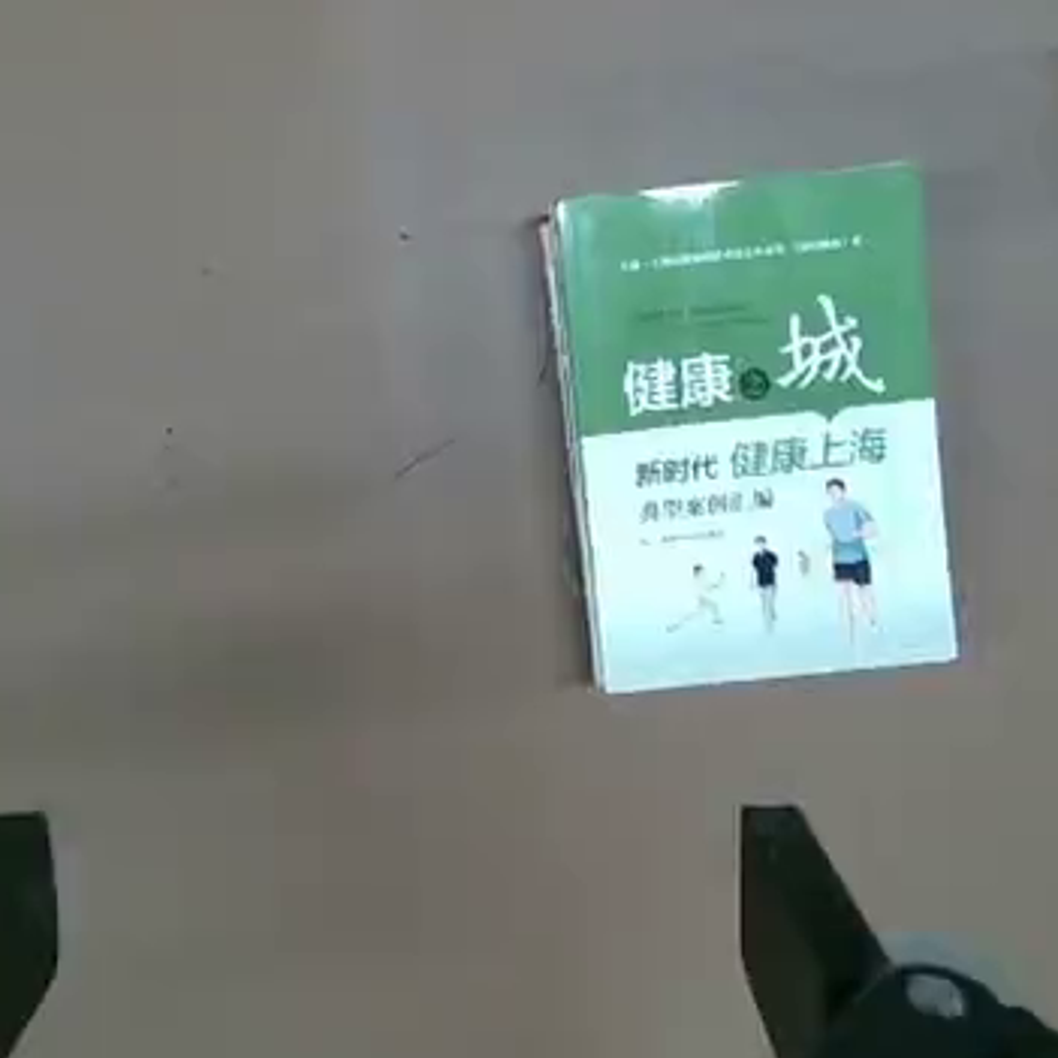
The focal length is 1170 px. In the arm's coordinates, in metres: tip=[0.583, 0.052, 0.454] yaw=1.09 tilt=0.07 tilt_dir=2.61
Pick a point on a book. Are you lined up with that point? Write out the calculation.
Book: at (739, 324)
Where the gripper would land: (455, 469)
Error right in the picture ≈ 0.136 m
Error up in the picture ≈ 0.073 m
Picture right, in the arm's axes = (cos(yaw), sin(yaw)) = (cos(1.09), sin(1.09)) = (0.462, 0.887)
Picture up, in the arm's axes = (-sin(yaw), cos(yaw)) = (-0.887, 0.462)
Move = error right * picture right + error up * picture up = 0.136 * (0.462, 0.887) + 0.073 * (-0.887, 0.462) = (-0.002, 0.154) m
Goal = tip + move = (0.583, 0.052) + (-0.002, 0.154) = (0.581, 0.206) m
Length of the move = sqrt((-0.002)^2 + 0.154^2) = 0.154 m
Lined up (within 0.02 m)? 0.154 >= 0.02, so no
